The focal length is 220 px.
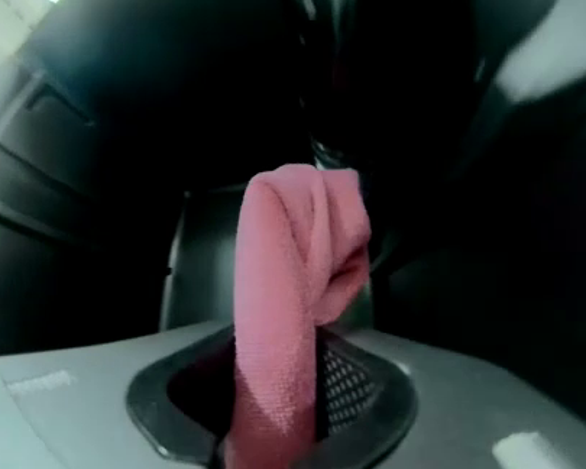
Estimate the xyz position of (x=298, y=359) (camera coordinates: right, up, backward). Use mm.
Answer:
(2, -44, -73)

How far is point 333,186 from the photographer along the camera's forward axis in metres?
0.11

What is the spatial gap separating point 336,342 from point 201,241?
0.907ft

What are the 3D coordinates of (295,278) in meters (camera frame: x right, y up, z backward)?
(0.001, -0.017, -0.083)

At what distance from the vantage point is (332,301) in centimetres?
10.5

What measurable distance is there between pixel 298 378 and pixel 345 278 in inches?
2.07

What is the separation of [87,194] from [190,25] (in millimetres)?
201

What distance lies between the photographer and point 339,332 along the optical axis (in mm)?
86

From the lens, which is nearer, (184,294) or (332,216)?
(332,216)

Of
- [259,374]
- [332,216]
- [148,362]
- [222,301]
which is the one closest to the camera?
[148,362]

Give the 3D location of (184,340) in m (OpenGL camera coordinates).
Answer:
(-0.035, -0.036, -0.066)

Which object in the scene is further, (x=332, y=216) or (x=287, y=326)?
(x=332, y=216)

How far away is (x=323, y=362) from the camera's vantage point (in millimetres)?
84

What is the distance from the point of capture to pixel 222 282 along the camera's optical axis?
288 mm

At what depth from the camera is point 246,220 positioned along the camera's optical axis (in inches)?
3.53

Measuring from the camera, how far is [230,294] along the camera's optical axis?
0.923 ft

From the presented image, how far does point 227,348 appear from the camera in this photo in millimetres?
76

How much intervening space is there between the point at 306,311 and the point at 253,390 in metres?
0.03

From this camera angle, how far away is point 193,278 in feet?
0.97

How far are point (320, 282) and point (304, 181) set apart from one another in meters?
0.05

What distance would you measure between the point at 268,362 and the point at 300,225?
0.06 meters

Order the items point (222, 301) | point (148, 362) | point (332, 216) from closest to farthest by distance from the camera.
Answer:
point (148, 362) → point (332, 216) → point (222, 301)

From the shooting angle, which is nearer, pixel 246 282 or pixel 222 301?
pixel 246 282
